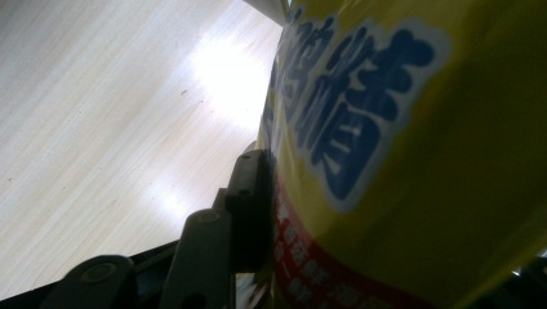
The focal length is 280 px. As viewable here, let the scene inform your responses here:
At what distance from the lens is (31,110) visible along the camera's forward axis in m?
0.179

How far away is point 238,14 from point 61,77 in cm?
12.4

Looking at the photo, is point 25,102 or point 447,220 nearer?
point 447,220

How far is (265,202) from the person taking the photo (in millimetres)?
92

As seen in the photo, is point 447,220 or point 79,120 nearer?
point 447,220

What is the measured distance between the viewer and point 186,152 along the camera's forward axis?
234 millimetres

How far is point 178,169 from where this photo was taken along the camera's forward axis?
23.8 centimetres

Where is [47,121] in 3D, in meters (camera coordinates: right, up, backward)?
(-0.155, 0.022, -0.191)

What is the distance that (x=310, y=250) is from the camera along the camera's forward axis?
0.062 m

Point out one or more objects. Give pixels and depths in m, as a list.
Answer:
- bag [400, 161]: 0.048 m

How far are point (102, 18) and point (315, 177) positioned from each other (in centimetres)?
18.1

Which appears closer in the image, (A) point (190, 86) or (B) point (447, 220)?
(B) point (447, 220)

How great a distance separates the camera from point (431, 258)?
50mm

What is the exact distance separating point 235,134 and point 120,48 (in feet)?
0.353

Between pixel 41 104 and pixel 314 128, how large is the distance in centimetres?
20.0

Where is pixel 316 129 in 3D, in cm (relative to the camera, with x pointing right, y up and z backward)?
(1.0, 0.6, -6.4)

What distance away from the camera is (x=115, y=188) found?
22.6 cm

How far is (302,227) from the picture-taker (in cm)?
6.4
